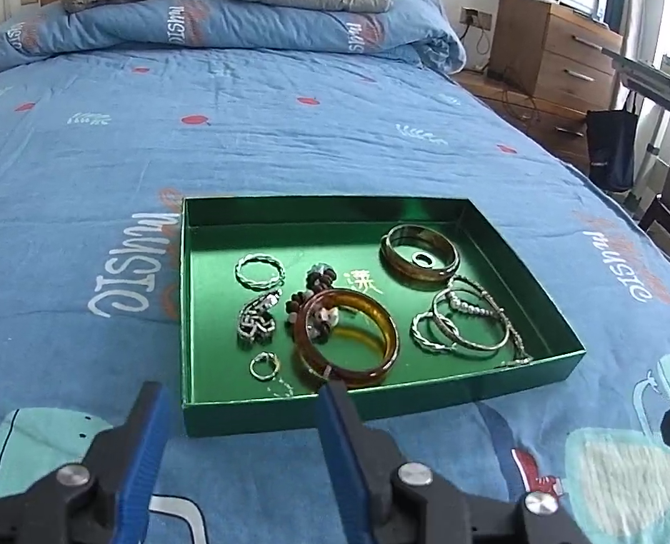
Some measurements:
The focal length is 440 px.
Operator: Taking depth into account, what's the distance between the surface at (103, 461) and the folded duvet at (222, 24)? (Unit: centimetres) Just the number.
Robot: 133.1
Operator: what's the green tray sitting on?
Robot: a bed with a blue cover
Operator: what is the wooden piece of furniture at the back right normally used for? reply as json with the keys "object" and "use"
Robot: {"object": "chest of drawers", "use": "storing clothes and other belongings"}
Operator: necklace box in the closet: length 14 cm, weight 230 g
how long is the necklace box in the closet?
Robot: 14 cm
Operator: If you measured from the camera, would the surface at (386, 162) or the surface at (234, 475) be closer?
Robot: surface at (234, 475)
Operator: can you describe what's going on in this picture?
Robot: a shallow green tray holding bangles, rings and other jewelry sits on a bed with a blue patterned cover. two gripper fingers with blue inner sides reach in from the bottom edge. there's a wooden chest of drawers in the background on the right.
Operator: What's the distance from my viewpoint to the folded duvet at (222, 24)? (Unit: centimetres) Just the number.
Robot: 112.2
